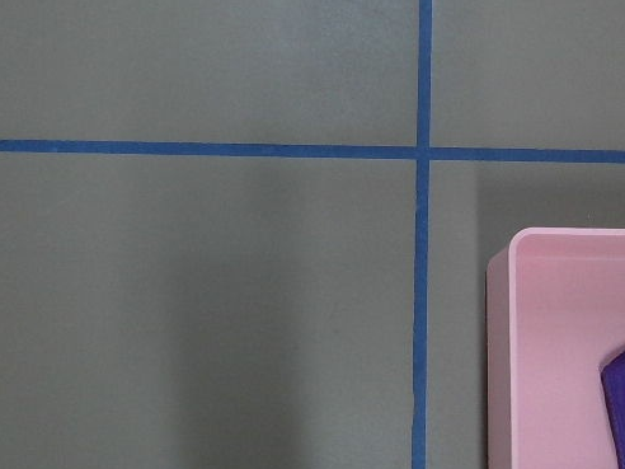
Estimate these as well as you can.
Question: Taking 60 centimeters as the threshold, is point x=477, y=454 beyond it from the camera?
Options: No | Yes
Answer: No

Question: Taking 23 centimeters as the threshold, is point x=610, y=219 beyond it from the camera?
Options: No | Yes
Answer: Yes

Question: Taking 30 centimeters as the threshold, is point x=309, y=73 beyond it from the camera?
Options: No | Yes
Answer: Yes

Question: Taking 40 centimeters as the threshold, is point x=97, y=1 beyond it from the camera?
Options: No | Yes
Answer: Yes

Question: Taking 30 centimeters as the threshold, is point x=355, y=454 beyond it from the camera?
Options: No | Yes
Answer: Yes

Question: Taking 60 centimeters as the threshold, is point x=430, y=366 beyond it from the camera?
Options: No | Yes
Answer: No

